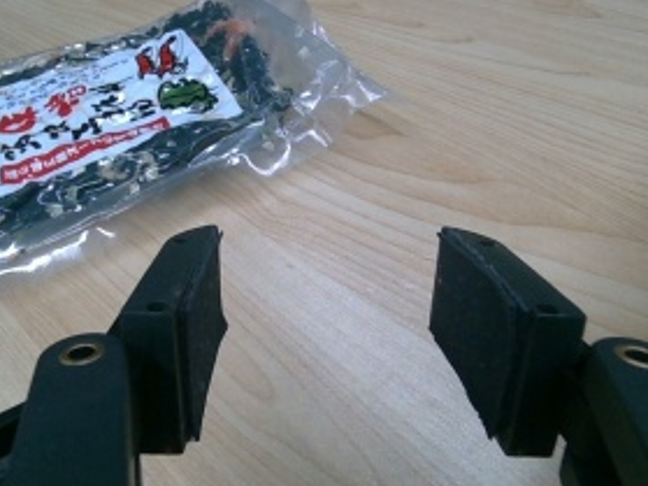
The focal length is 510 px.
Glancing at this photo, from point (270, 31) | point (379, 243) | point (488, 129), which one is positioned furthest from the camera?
point (270, 31)

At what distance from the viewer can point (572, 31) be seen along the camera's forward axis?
11.49 inches

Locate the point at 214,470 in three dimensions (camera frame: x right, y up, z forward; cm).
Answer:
(-3.2, -6.6, 14.3)

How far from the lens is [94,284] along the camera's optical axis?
190mm

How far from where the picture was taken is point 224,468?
14.3 centimetres

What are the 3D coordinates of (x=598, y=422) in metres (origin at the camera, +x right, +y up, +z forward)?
(0.035, -0.023, 0.068)

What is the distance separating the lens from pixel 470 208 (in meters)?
0.207

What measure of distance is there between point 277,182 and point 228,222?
3.0 cm

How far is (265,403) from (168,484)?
0.036m

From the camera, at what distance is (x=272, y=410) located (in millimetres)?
154

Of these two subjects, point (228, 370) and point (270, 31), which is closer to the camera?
point (228, 370)

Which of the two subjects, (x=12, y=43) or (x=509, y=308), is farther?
(x=12, y=43)

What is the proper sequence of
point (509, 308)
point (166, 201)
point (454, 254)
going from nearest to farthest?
point (509, 308), point (454, 254), point (166, 201)

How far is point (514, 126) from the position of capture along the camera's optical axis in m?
0.240

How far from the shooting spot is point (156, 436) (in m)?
0.075

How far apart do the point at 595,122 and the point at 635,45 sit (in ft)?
0.248

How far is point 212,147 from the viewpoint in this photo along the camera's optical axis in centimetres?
21.5

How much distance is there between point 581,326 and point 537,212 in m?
0.139

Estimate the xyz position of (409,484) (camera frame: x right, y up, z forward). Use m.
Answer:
(0.023, -0.066, 0.139)

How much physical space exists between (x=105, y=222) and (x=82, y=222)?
0.013 metres

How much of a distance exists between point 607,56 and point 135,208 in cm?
25.0

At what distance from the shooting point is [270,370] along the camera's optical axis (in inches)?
6.42

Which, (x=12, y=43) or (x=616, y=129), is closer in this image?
(x=616, y=129)
